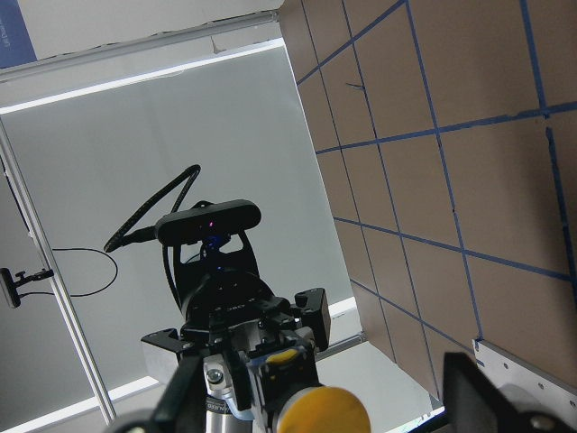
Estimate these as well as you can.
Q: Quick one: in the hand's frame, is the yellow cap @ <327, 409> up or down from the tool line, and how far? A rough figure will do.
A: Down 11mm.
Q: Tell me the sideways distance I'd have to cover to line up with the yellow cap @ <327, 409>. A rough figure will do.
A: Right 2mm.
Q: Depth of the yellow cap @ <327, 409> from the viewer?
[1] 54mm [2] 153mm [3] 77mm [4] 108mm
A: [2] 153mm
